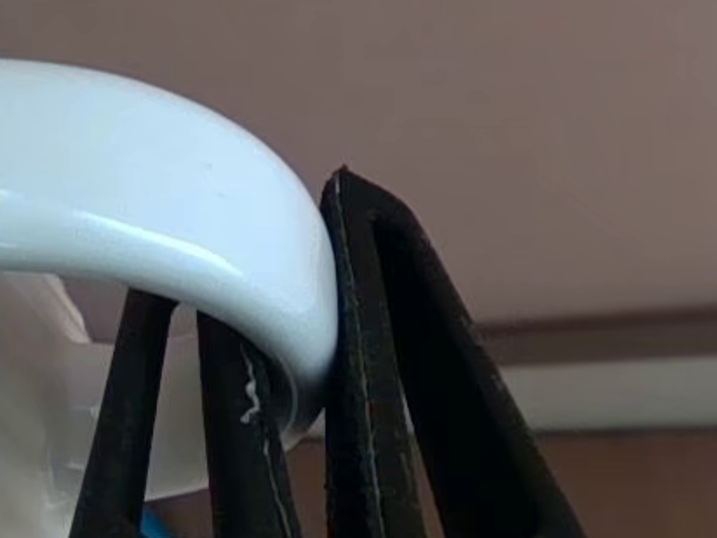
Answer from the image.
In this photo, of the spot at pixel <345, 126> and the spot at pixel <669, 530>, the one closer to the camera is the spot at pixel <345, 126>.
In this photo, of the spot at pixel <641, 256> and the spot at pixel <242, 14>, the one closer to the camera is the spot at pixel <242, 14>.
Looking through the camera, the spot at pixel <21, 2> is about 0.37 meters away.
In camera coordinates, the spot at pixel <474, 100> has a depth of 0.38 meters.
